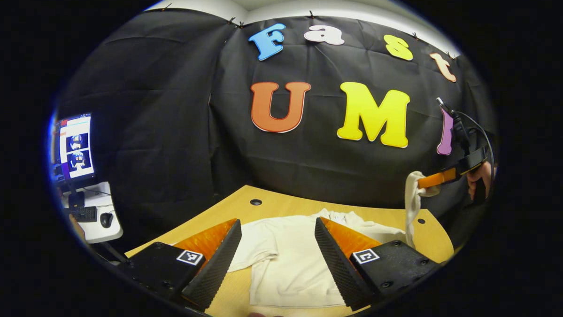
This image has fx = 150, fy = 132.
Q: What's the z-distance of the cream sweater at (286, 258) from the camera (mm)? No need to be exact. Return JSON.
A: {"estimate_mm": 289}
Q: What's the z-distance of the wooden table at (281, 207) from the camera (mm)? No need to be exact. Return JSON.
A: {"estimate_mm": 589}
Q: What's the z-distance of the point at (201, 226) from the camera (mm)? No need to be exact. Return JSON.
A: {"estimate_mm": 397}
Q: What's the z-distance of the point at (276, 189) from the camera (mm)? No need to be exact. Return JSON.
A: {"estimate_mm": 743}
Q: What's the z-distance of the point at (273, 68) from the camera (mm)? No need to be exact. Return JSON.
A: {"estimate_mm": 644}
